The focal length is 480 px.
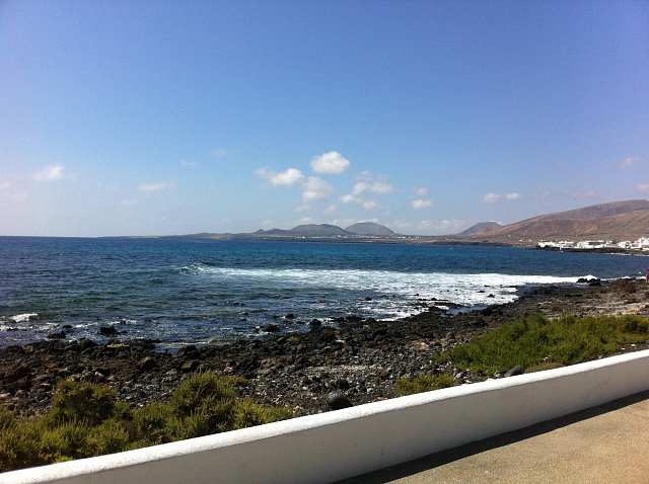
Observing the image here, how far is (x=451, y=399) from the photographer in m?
4.40

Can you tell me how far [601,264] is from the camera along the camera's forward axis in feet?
229

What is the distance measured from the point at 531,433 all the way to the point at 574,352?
6.89 meters

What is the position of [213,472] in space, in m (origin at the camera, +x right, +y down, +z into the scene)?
(-0.77, 1.61, 3.33)

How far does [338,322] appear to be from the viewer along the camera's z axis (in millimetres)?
21297

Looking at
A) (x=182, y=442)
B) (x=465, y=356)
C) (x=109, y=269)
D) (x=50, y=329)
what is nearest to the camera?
(x=182, y=442)

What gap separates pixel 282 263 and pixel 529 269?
104 ft

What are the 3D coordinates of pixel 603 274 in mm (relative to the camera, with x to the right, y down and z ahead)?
(30236, 3567, 51750)

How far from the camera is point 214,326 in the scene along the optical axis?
784 inches

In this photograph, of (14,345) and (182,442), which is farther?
(14,345)

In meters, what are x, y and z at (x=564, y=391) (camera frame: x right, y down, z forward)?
(2.63, 1.64, 5.25)

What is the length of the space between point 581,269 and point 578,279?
18.8 metres

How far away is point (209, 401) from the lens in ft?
19.5

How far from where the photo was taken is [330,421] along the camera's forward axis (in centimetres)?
380

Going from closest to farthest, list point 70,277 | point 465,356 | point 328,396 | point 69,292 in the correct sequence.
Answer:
point 328,396
point 465,356
point 69,292
point 70,277

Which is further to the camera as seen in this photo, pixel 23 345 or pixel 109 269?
pixel 109 269

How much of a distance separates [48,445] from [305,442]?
285 cm

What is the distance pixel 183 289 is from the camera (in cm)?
3206

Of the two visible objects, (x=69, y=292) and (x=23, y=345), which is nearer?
(x=23, y=345)

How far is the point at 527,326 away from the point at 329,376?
20.4ft

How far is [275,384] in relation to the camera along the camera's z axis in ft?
35.9

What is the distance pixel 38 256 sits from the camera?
6444 centimetres

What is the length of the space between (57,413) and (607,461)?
6.11 metres
